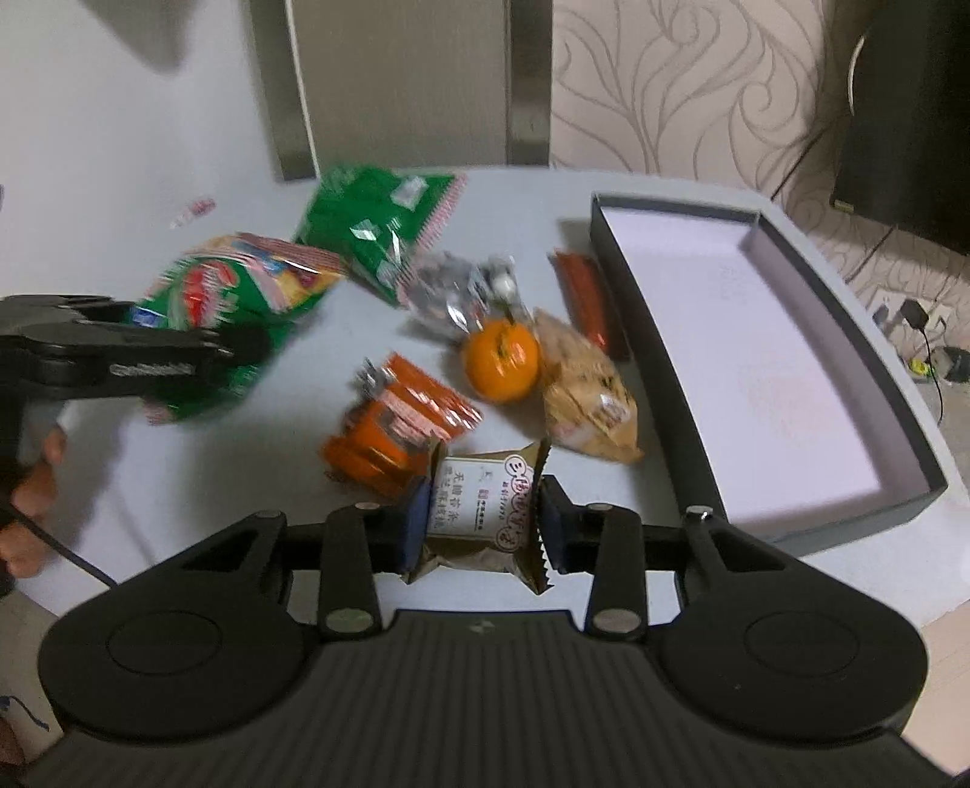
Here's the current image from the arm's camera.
Which of the small tan cake packet at x=479, y=504 or the orange at x=502, y=361 sits with a smaller gap to the image's lower border? Format: JSON
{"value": "the small tan cake packet"}
Scanning the photo from top to bottom, which of the orange at x=502, y=361 or the small tan cake packet at x=479, y=504 would you reach first? Format: JSON
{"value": "the orange"}
